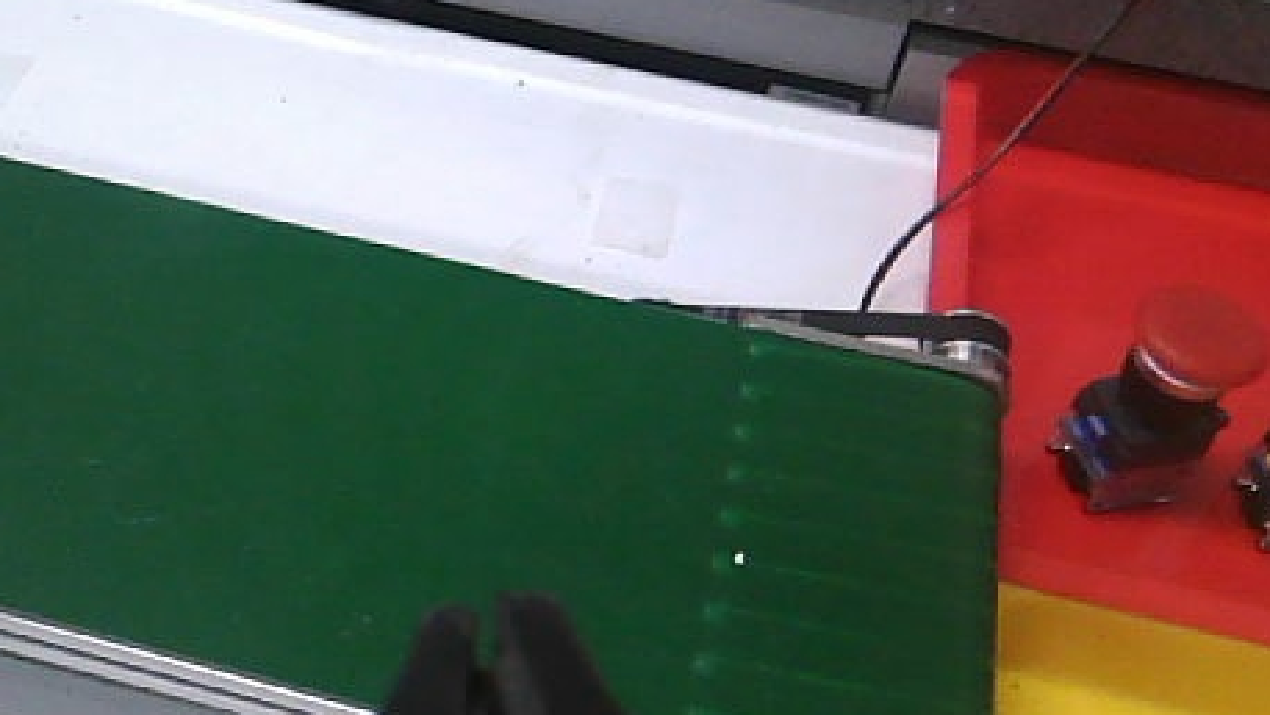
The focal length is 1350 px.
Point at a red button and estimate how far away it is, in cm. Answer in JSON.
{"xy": [1199, 342], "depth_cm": 40.1}
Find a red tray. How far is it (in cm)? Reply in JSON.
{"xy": [1157, 181], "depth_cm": 54.5}
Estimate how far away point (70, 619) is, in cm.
34.2
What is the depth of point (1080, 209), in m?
0.537
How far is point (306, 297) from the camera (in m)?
0.410
